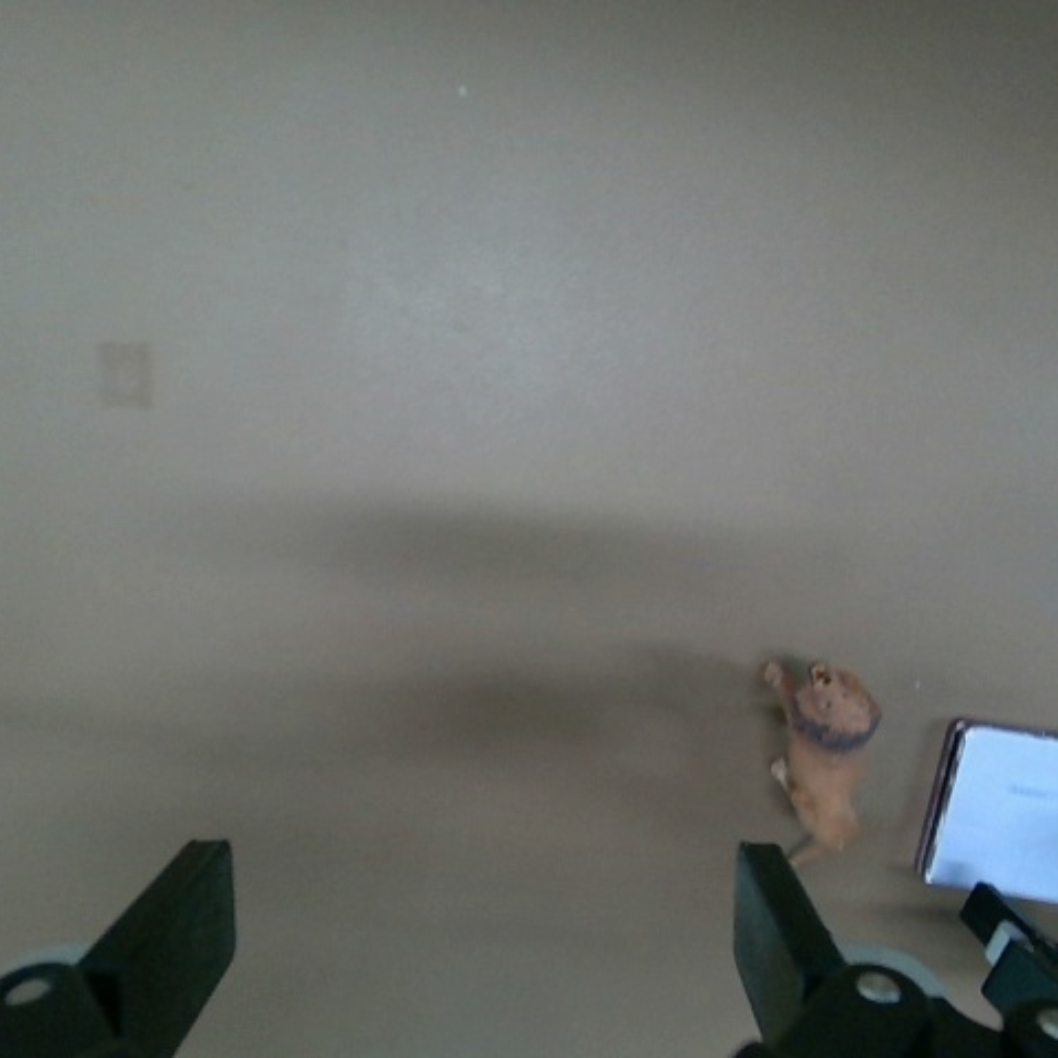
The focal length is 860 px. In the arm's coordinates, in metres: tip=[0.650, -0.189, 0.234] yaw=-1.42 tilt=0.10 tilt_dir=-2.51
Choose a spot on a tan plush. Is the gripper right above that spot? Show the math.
Tan plush: pixel (834, 717)
Spot straight below the gripper: (494, 578)
Offset right in the image ≈ 0.142 m
Offset up in the image ≈ -0.051 m
Image right, in the arm's axes = (cos(yaw), sin(yaw)) = (cos(-1.42), sin(-1.42)) = (0.150, -0.989)
Image up, in the arm's axes = (-sin(yaw), cos(yaw)) = (0.989, 0.150)
Move = offset right * image right + offset up * image up = 0.142 * (0.150, -0.989) + (-0.051) * (0.989, 0.150) = (-0.029, -0.148) m
New position = tip + move = (0.650, -0.189) + (-0.029, -0.148) = (0.621, -0.337) m
Distance to move = sqrt((-0.029)^2 + (-0.148)^2) = 0.151 m
Lined up (within 0.02 m)? 0.151 >= 0.02, so no
